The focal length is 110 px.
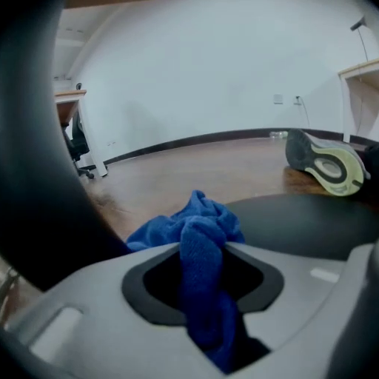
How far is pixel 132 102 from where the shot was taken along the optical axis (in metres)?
1.092

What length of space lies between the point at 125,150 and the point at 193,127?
106.8 centimetres

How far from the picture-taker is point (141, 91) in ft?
3.243

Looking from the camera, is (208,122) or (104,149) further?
(104,149)

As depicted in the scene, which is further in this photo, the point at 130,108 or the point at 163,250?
the point at 130,108

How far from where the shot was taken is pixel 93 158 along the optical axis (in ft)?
2.405

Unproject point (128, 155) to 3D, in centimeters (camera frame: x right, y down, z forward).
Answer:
(-91.2, -49.9, 152.4)

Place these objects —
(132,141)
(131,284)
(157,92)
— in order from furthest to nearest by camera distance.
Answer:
(132,141) > (157,92) > (131,284)

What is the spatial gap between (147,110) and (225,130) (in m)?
0.915

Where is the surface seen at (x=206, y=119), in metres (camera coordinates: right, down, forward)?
(0.170, -0.724, 1.017)

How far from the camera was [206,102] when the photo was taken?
0.926 meters

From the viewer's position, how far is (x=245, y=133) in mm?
988

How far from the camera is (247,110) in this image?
861 millimetres

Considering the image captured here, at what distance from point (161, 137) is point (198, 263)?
1.401 meters

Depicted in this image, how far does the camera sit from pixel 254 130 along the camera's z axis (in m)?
0.941

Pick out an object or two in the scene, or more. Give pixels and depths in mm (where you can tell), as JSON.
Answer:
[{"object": "wooden floor", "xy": [200, 167]}, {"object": "cloth", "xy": [195, 223], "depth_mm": 96}]

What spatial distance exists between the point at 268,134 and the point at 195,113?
77.5 centimetres

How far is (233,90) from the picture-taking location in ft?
2.587
